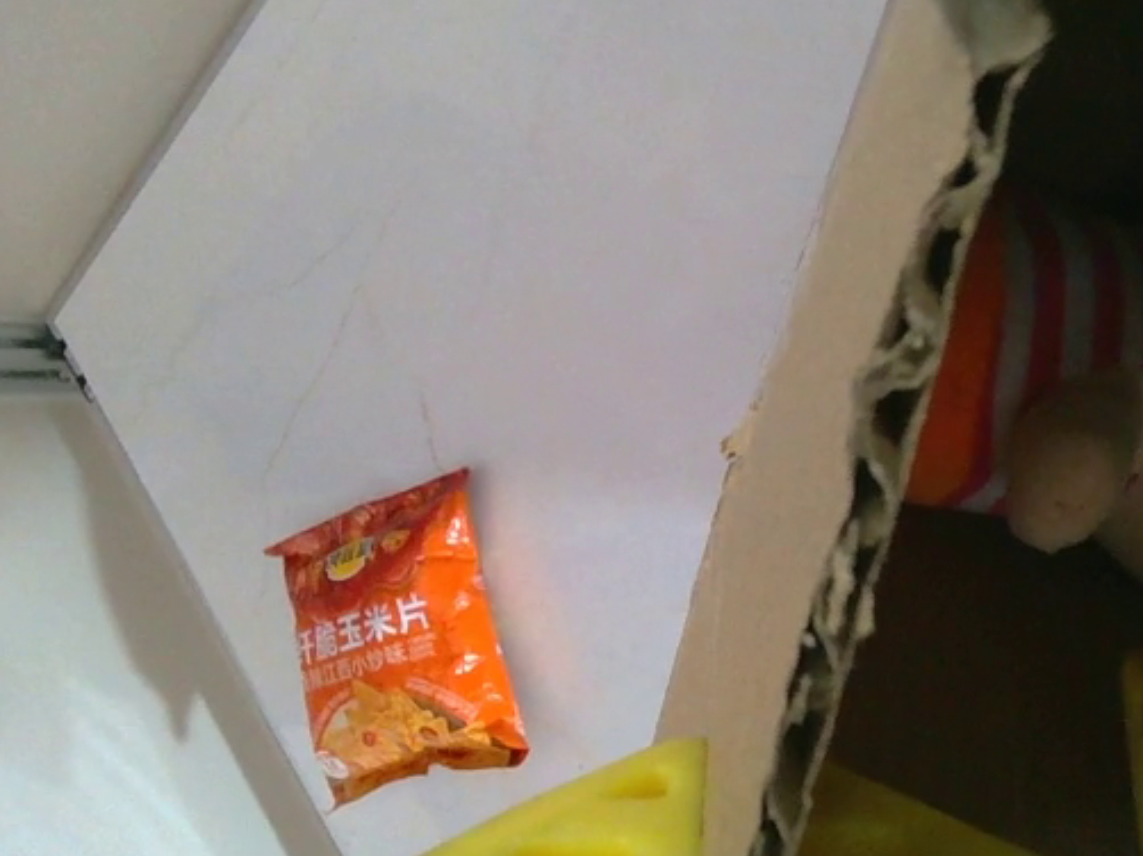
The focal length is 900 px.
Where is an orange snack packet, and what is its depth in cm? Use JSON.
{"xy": [406, 677], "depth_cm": 39.7}
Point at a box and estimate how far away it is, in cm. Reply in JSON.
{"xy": [977, 704], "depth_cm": 17.8}
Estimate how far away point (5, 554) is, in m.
0.520
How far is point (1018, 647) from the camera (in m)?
0.191
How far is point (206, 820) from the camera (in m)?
0.514
